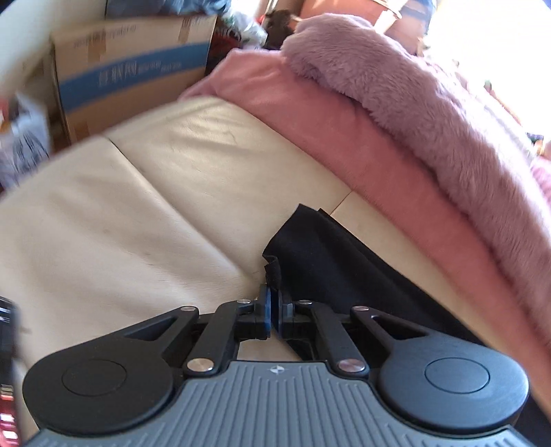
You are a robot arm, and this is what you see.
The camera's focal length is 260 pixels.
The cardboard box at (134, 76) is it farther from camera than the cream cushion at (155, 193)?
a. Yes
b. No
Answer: a.
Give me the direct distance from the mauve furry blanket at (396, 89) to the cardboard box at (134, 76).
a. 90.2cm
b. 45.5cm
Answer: a.
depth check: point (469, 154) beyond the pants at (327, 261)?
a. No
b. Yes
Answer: b.
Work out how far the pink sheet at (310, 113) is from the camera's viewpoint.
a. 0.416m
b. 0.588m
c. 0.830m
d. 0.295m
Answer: d.
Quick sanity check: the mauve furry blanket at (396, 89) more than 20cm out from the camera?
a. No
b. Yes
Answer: b.
